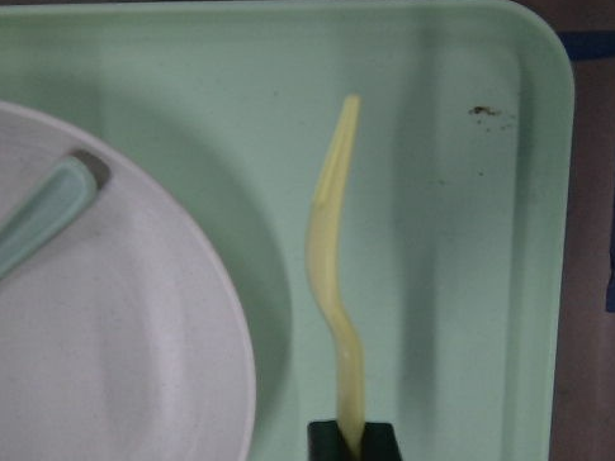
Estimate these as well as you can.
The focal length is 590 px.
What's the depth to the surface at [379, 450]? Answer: 0.139 metres
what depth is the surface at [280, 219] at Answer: 0.220 metres
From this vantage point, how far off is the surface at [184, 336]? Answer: 0.222 metres
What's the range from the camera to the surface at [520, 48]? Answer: 0.212 metres
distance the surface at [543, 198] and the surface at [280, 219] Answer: 0.098 metres
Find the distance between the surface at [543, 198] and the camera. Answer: 0.221 metres
